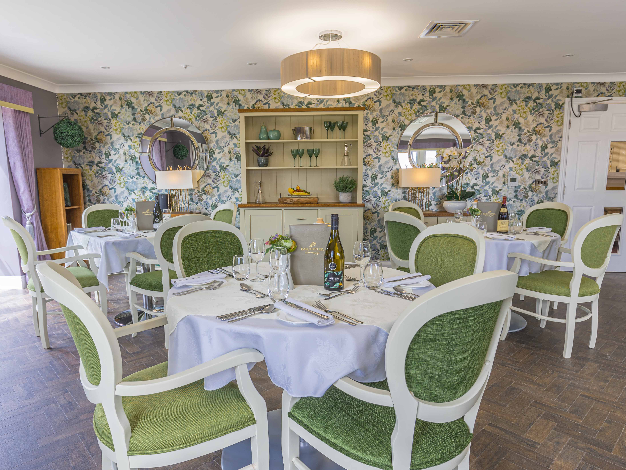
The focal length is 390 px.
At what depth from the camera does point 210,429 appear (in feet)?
4.09

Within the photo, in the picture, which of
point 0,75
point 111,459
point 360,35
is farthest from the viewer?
point 0,75

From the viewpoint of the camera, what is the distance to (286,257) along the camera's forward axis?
1.69 m

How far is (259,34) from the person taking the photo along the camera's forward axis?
381cm

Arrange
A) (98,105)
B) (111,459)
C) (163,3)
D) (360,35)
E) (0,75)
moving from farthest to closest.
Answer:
(98,105), (0,75), (360,35), (163,3), (111,459)

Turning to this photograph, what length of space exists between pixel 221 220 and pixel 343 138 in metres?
2.36

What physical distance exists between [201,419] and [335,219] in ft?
2.91

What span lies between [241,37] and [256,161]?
209 centimetres

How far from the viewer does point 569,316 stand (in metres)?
2.88

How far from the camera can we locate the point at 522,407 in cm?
226

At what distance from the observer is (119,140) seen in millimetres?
5822

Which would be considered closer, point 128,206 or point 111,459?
point 111,459

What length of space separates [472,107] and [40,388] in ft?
19.0

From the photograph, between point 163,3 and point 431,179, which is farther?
point 431,179

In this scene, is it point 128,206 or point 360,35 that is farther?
point 128,206

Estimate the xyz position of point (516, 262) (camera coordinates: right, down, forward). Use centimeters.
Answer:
(157, 21, 306)

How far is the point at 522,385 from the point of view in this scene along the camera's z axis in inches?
98.3

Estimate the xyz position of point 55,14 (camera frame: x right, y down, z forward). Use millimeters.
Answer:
(-2164, -1845, 3272)

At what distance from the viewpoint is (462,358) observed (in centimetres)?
111

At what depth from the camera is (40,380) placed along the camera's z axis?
2.54 meters

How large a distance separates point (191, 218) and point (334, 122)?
312 centimetres

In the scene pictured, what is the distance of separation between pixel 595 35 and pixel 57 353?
563 cm

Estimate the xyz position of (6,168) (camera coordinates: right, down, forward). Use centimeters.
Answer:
(-385, -83, 485)
